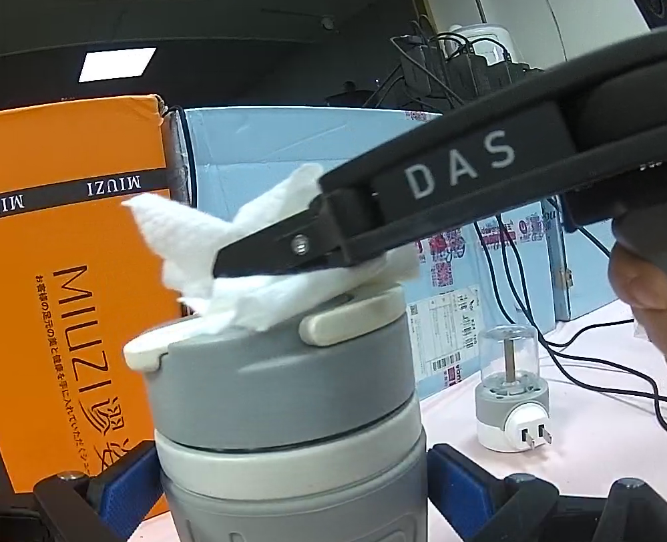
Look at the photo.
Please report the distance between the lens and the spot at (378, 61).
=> about 330.5 cm
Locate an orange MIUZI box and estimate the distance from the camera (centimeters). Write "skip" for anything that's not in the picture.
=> (25, 296), 25.8 cm
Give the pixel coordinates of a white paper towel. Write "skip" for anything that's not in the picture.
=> (189, 243)
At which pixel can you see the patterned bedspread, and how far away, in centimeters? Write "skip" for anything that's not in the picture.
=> skip
